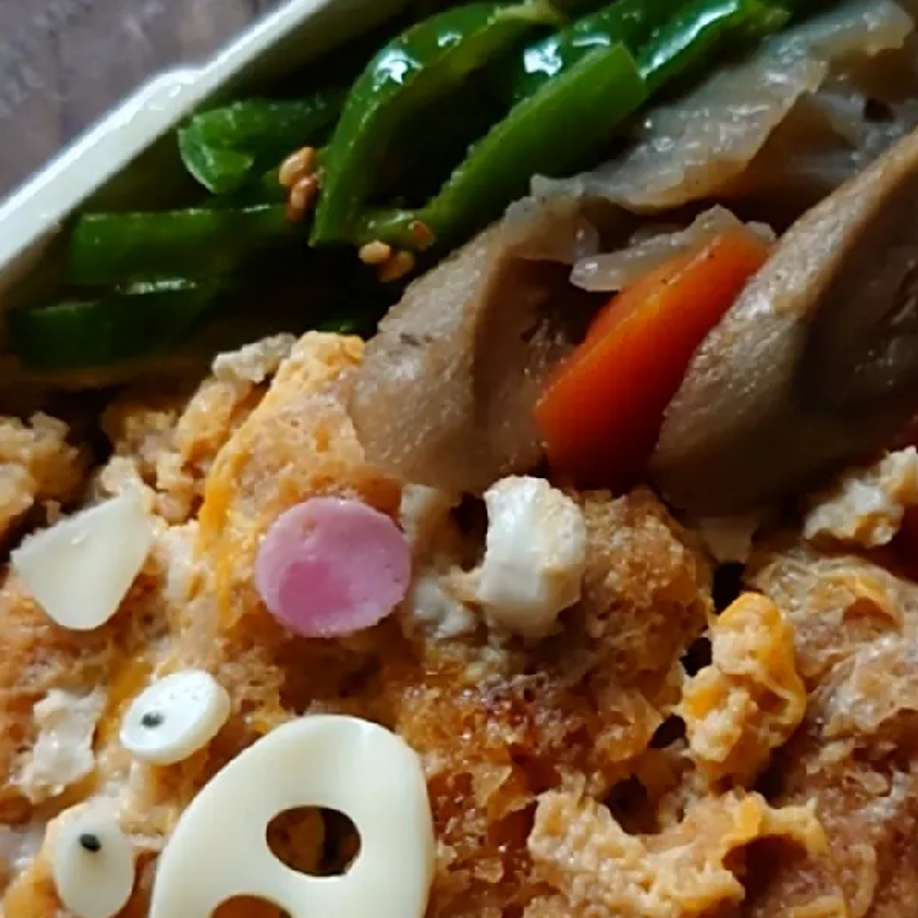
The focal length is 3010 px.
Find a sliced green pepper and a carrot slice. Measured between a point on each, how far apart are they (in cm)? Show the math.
Sliced green pepper: at (523, 152), depth ≈ 27.1 cm
Carrot slice: at (639, 362), depth ≈ 26.1 cm
Offset across the image ≈ 2.2 cm
Depth offset = 27.1 - 26.1 = 1.0 cm
Straight-line distance = √(offset across the image² + depth offset²) = √(2.2² + 1.0²) = 2.4 cm
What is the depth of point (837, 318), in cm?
26.1
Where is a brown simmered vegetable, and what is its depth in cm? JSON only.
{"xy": [866, 307], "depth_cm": 26.2}
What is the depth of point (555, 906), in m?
0.251
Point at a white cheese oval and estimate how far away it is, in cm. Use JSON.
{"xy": [319, 906], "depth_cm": 24.8}
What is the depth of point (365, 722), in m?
0.253
